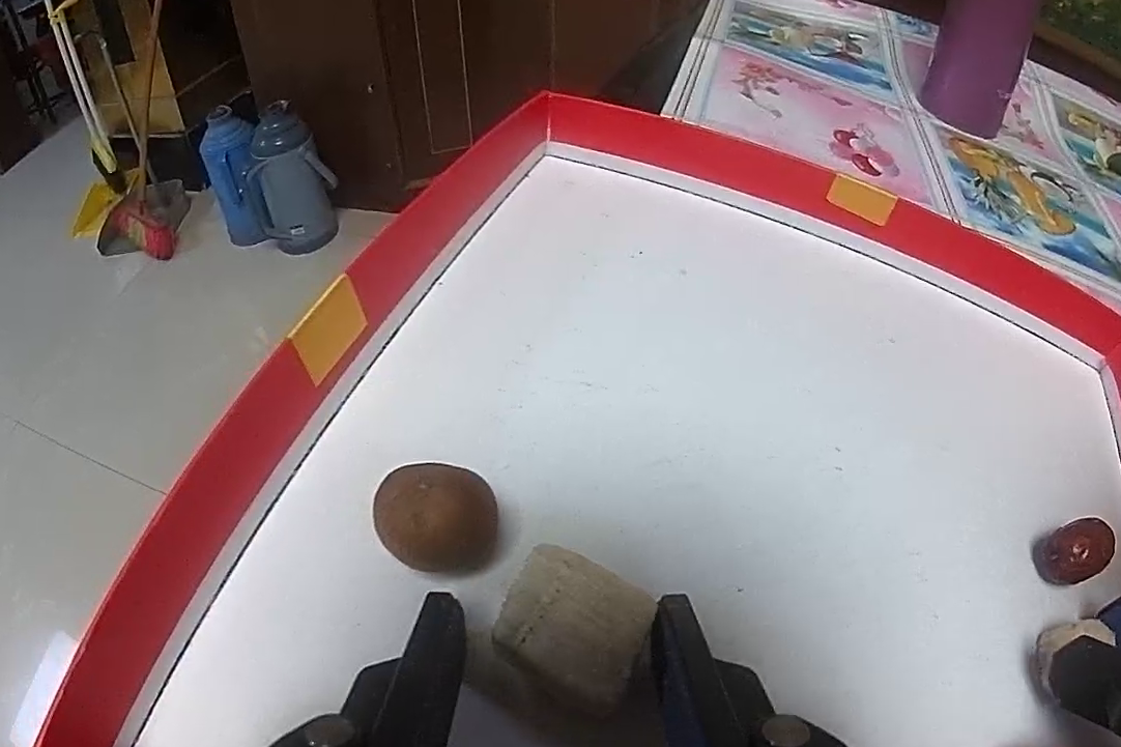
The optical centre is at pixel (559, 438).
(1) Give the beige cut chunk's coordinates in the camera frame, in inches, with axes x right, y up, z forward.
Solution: (0.1, -1.3, 4.2)
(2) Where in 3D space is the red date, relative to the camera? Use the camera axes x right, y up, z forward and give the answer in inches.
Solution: (5.5, -1.1, 5.1)
